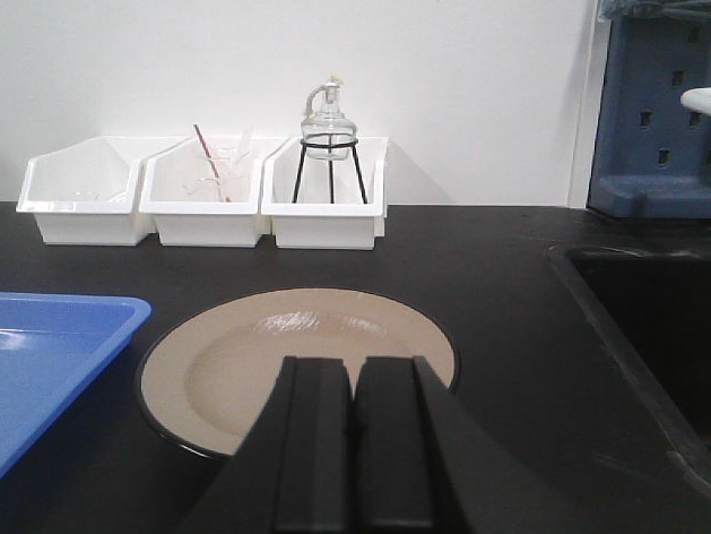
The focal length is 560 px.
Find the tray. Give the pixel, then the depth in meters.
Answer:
(51, 337), 0.529 meters

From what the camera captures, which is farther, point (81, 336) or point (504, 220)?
point (504, 220)

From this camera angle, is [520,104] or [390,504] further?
[520,104]

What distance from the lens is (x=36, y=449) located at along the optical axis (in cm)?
39.2

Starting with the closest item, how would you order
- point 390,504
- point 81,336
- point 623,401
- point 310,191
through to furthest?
point 390,504
point 623,401
point 81,336
point 310,191

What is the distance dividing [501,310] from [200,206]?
0.390m

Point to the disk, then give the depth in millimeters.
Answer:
[300,329], 478 millimeters

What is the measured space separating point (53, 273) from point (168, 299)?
0.563 feet

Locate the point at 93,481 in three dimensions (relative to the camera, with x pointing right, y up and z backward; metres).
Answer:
(-0.167, -0.136, -0.364)

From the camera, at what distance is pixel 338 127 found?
0.741m

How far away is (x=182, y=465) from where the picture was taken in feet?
1.230

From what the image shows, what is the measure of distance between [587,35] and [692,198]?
0.270m

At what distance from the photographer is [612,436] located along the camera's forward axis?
15.52 inches

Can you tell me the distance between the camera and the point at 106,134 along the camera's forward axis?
90.1cm

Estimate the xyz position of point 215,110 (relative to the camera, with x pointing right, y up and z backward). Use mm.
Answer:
(-219, 246, -873)

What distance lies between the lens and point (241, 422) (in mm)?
371

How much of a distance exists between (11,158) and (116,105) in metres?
0.211

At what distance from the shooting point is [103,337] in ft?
1.719

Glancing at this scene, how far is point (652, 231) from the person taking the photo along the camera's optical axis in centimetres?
75.8
